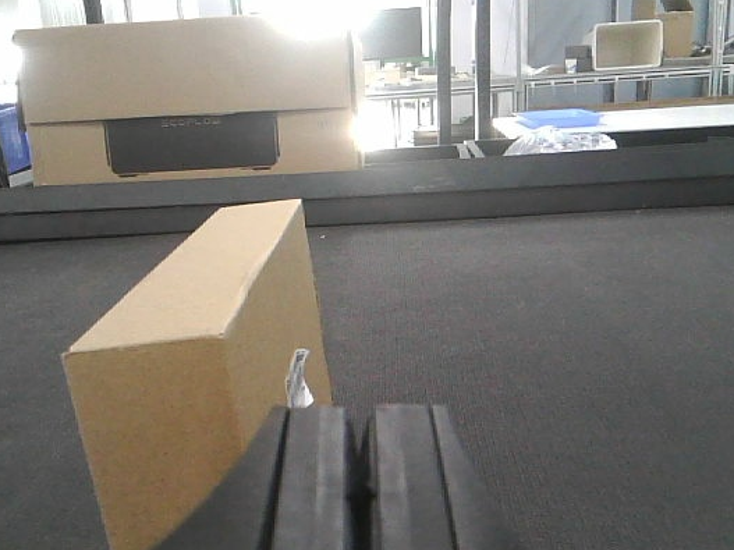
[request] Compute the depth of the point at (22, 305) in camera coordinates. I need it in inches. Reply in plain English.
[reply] The distance between the lens and the point at (22, 305) is 29.0in.
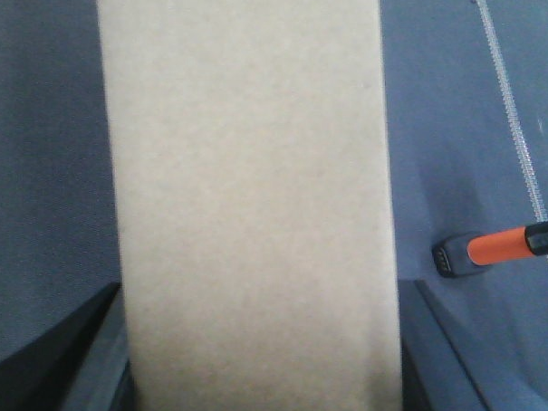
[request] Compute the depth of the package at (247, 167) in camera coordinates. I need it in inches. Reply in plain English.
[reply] The distance between the lens and the package at (247, 167) is 2.8in.
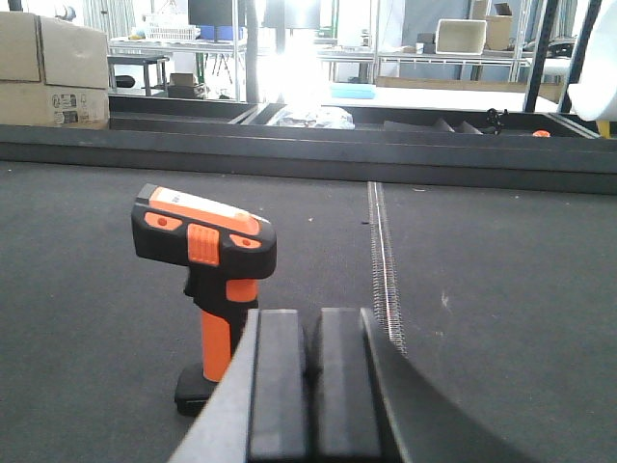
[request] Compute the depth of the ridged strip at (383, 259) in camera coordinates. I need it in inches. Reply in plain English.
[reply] The distance between the lens and the ridged strip at (383, 259) is 25.6in.
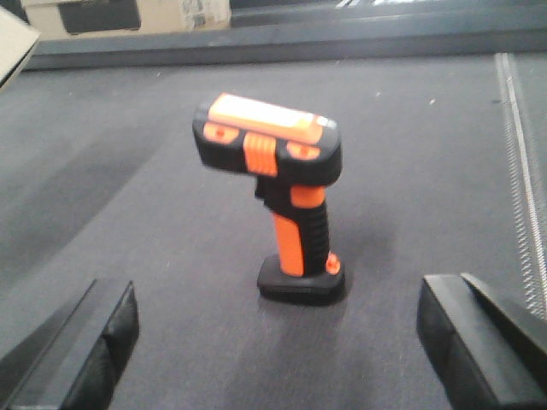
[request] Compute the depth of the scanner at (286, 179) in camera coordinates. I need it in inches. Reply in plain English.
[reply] The distance between the lens and the scanner at (286, 179) is 11.4in.
